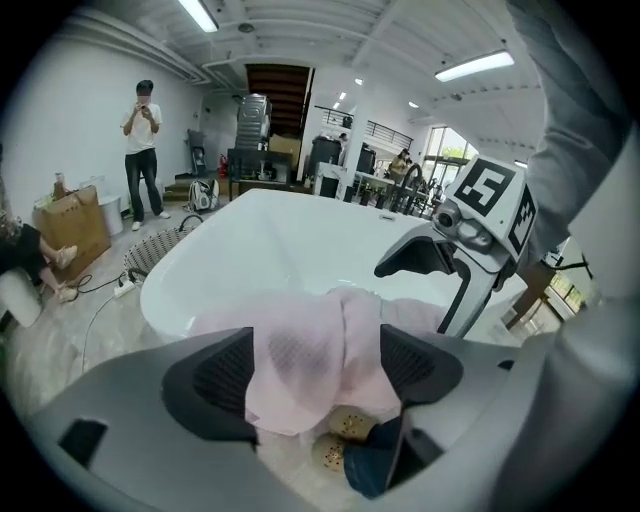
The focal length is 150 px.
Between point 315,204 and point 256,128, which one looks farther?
point 256,128

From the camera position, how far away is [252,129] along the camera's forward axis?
2.205m

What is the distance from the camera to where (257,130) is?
7.328 feet

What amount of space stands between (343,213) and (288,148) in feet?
7.849

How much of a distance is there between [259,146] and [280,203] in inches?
92.47

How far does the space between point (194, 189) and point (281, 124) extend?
10.618 ft

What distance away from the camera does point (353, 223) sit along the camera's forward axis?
77.4 cm

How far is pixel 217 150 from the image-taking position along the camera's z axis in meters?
3.604

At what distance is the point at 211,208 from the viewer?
176.1cm

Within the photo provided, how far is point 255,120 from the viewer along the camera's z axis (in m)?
2.121

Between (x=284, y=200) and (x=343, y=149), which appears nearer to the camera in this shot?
(x=284, y=200)

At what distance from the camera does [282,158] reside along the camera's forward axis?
205.2 centimetres

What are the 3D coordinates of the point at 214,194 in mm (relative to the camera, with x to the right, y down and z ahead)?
(-1446, -824, 1719)

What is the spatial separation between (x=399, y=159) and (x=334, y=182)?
7.445ft

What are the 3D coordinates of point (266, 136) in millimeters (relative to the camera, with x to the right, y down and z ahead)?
(-1107, -2401, 2493)

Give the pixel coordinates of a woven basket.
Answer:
[145,252]

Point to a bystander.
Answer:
(143, 150)

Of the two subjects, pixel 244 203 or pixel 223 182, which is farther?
pixel 223 182

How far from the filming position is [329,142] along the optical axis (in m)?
2.578
